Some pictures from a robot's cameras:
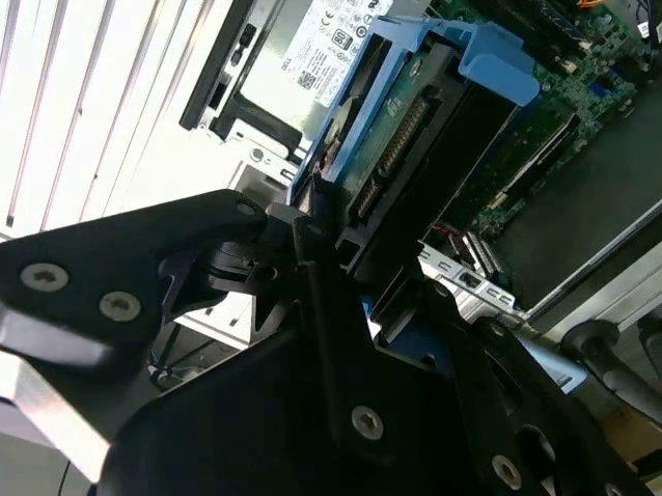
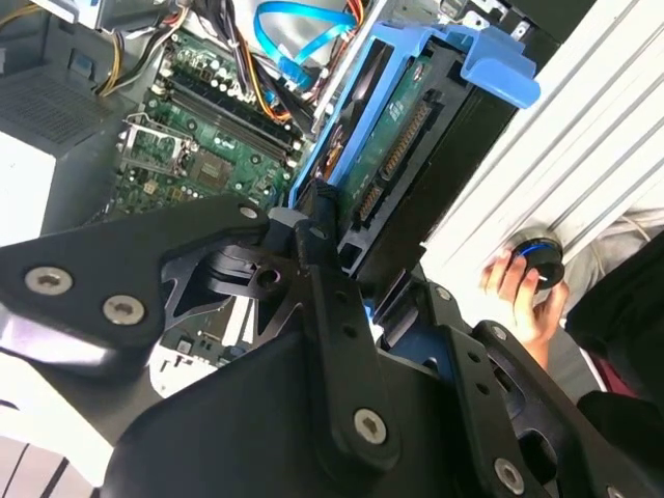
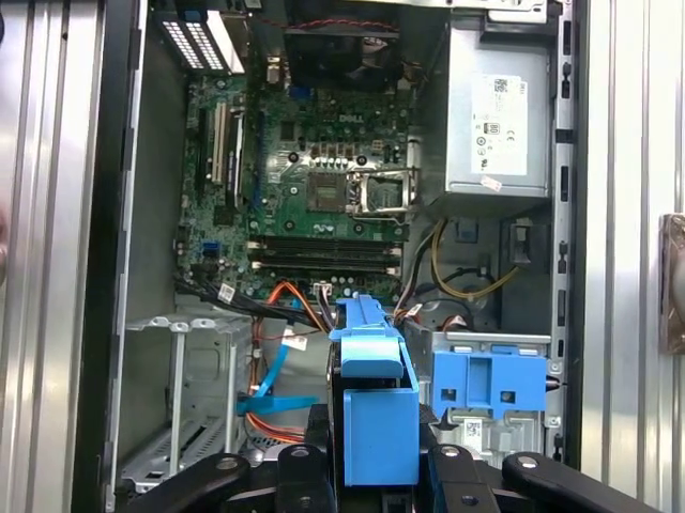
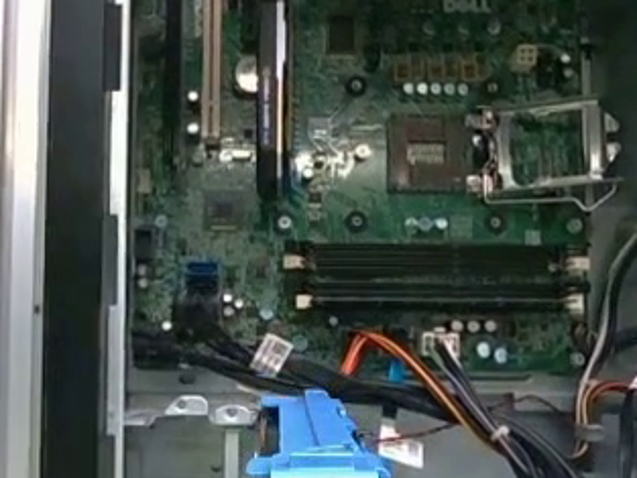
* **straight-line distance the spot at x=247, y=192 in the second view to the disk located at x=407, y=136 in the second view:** 15 inches
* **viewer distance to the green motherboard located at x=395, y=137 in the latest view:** 18 inches
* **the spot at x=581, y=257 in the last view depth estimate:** 17 inches
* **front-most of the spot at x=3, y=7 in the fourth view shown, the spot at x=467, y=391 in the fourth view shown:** the spot at x=467, y=391 in the fourth view shown
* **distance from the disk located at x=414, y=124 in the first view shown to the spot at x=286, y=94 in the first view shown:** 8 inches
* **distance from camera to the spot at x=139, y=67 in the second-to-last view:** 12 inches
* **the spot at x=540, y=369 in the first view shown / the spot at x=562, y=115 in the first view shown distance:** 13 inches
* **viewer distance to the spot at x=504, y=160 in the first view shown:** 16 inches
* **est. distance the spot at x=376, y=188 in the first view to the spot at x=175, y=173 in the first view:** 17 inches
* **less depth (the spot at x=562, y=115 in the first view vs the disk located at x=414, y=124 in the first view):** the disk located at x=414, y=124 in the first view
